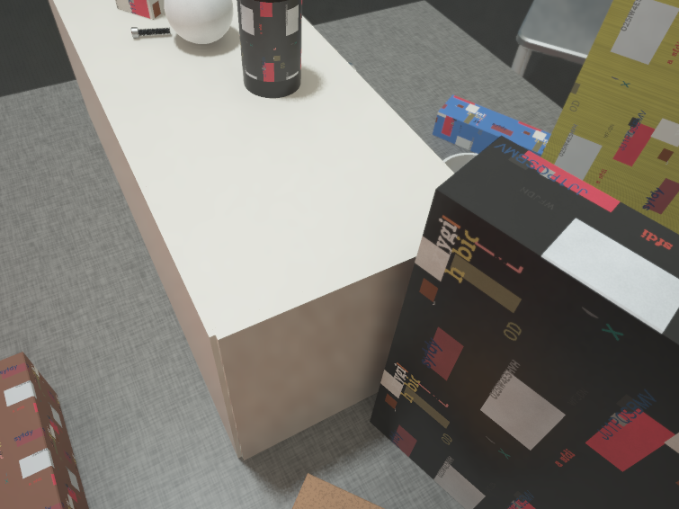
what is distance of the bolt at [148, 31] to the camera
~46.9 centimetres
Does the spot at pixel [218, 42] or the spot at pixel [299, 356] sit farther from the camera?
the spot at pixel [218, 42]
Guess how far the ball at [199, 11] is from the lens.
~43.1 centimetres
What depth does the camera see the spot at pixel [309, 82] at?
~44.8 centimetres
